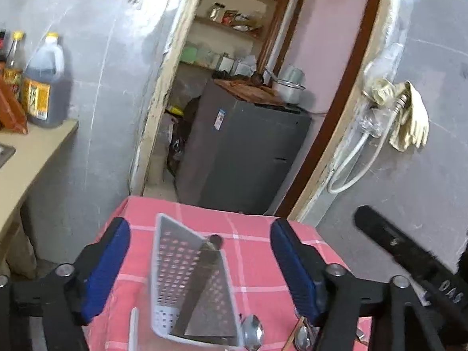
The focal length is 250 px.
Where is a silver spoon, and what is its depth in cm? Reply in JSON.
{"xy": [251, 326], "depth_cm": 27.6}
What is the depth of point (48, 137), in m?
0.536
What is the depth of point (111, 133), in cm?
70.7
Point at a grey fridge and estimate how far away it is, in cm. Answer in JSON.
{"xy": [243, 147], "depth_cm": 122.5}
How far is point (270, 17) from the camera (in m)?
1.744
